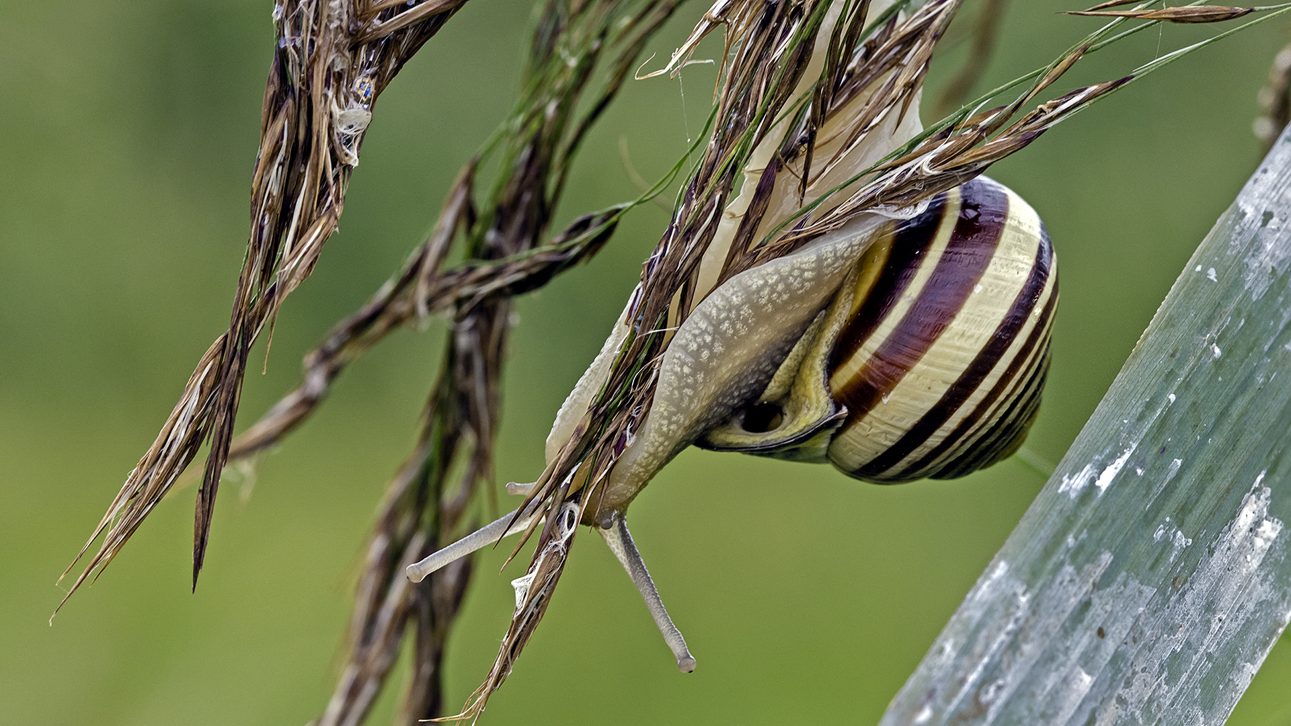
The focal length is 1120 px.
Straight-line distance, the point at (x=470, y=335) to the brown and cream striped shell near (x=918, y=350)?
Close to 3.0 cm.
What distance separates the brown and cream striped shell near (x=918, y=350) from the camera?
I'd say 6.1 cm.
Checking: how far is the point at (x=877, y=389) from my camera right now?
Maybe 6.3 cm.
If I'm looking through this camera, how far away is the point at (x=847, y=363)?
The camera is 6.4 cm from the point at (x=847, y=363).
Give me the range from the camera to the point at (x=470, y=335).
Maybe 7.4 cm.
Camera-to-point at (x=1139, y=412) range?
It's roughly 4.2 cm from the lens.
